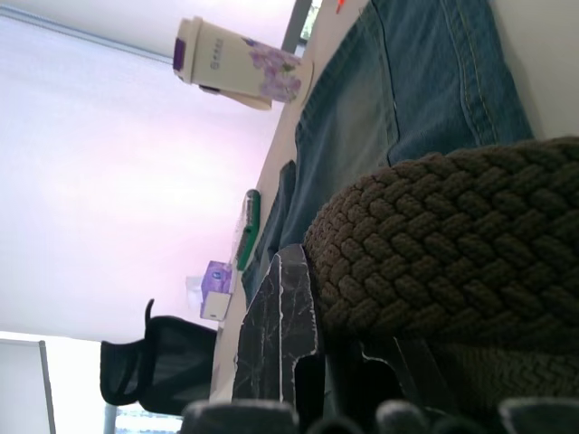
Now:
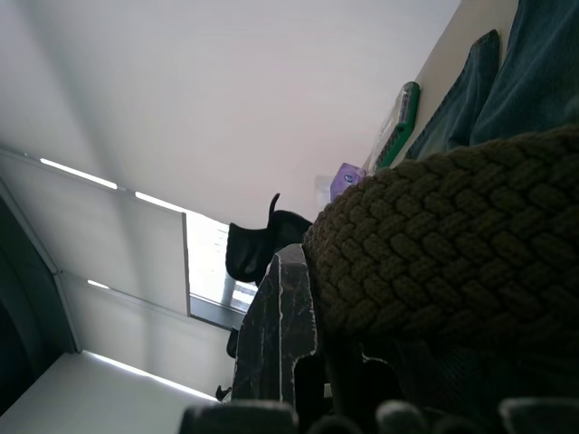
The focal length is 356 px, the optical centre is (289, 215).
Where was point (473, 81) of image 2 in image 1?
[282, 200]
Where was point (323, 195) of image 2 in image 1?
[195, 295]
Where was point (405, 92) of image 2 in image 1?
[248, 198]
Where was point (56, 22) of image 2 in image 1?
out of view
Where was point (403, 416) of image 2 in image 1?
on the gripper
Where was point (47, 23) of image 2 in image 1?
out of view
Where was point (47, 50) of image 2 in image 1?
out of view
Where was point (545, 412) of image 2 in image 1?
on the gripper
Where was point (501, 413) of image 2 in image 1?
on the gripper
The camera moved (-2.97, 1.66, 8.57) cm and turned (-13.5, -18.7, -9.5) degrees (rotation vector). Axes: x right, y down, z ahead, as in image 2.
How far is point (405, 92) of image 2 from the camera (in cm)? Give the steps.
Match in image 1: (248, 198)
Lens distortion: small
Corrected for the turn = (248, 198) rotated by (13.5, 18.7, 9.5) degrees = (377, 113)
Disparity in x = 377 - 405 = -28 px
Pixels from centre = 377 - 289 = 88 px
Depth = (focal length · move right - pixels from centre · move ahead) / disparity = (356 · (-2.97) - 88 · 8.57) / (-28) = (-1057.32 - 754.16) / (-28) = -1811.48 / (-28) = 64.7 cm
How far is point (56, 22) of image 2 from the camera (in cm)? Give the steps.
Match in image 1: out of view, so can't triangulate
Depth ≈ 112.0 cm
